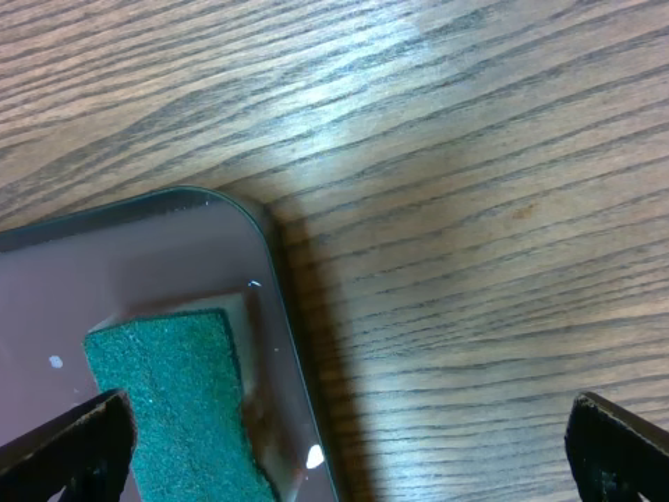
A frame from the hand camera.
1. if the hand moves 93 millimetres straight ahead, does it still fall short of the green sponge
No
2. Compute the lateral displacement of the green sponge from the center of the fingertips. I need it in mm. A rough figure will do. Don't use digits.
Left by sixty-six millimetres
